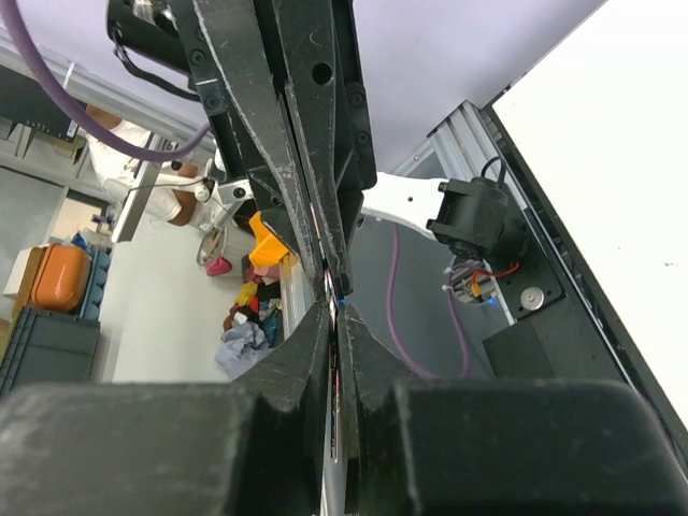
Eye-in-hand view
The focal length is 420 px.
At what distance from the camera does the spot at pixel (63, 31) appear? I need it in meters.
0.54 meters

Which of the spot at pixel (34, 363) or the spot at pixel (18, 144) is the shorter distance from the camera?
the spot at pixel (34, 363)

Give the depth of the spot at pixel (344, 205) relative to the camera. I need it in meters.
0.20 meters

